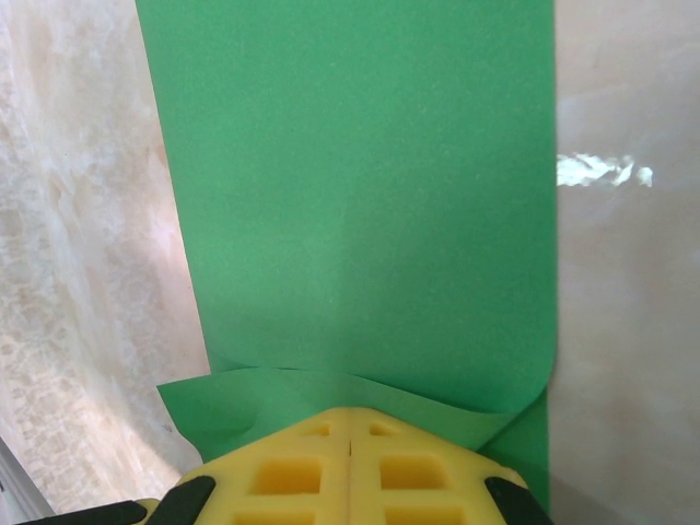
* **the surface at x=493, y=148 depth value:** 2.5 inches
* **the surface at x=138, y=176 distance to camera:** 5.2 inches
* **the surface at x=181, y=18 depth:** 3.9 inches
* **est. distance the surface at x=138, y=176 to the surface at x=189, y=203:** 1.2 inches
